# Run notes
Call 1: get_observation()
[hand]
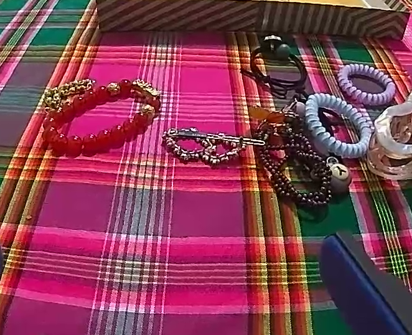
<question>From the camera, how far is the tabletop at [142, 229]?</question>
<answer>About 19.7 centimetres.</answer>
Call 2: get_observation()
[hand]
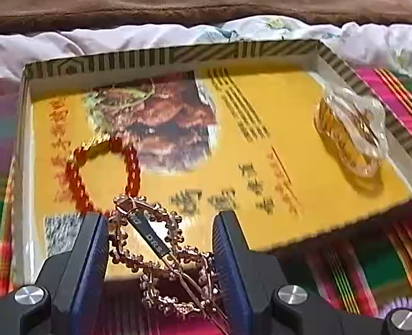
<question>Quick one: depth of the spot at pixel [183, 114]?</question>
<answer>About 34.3 centimetres.</answer>
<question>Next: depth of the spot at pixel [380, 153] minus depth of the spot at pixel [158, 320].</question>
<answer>About 7.6 centimetres.</answer>
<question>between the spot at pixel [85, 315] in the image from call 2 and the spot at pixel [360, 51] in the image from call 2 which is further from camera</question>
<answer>The spot at pixel [360, 51] in the image from call 2.</answer>
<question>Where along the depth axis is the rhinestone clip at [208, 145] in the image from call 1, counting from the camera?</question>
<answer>About 24.0 centimetres.</answer>
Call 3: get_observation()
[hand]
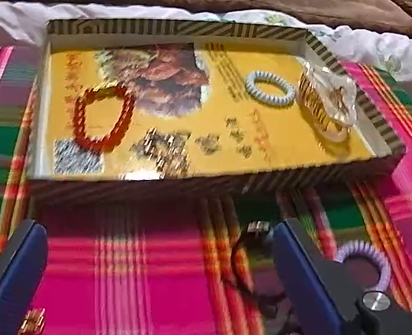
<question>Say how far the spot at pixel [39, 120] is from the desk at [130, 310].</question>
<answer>About 16.6 centimetres.</answer>
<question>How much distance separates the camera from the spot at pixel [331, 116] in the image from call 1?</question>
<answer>About 27.2 centimetres.</answer>
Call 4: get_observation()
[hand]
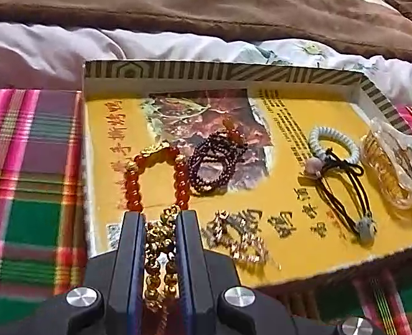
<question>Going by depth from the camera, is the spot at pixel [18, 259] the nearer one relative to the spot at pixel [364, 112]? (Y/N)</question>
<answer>Y.</answer>
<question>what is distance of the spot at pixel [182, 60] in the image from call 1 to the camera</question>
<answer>About 30.6 centimetres.</answer>
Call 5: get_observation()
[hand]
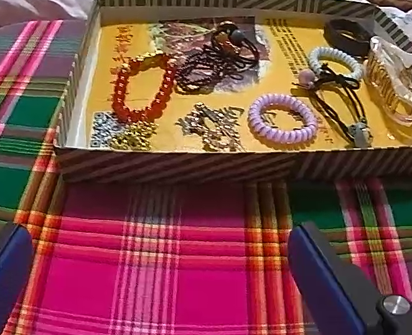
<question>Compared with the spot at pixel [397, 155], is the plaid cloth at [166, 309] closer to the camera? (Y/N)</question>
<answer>Y.</answer>
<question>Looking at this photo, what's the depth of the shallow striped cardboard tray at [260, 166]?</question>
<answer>About 23.6 centimetres.</answer>
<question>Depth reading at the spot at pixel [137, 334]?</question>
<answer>About 18.2 centimetres.</answer>
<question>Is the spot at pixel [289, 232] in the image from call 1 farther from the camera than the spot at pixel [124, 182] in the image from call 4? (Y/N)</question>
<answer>N.</answer>
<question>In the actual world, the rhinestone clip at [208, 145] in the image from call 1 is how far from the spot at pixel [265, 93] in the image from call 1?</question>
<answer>About 7.6 centimetres.</answer>
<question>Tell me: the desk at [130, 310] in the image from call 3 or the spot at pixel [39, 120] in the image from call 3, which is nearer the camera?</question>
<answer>The desk at [130, 310] in the image from call 3.</answer>
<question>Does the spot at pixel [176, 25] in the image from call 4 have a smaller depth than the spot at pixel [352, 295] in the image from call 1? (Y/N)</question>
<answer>N.</answer>
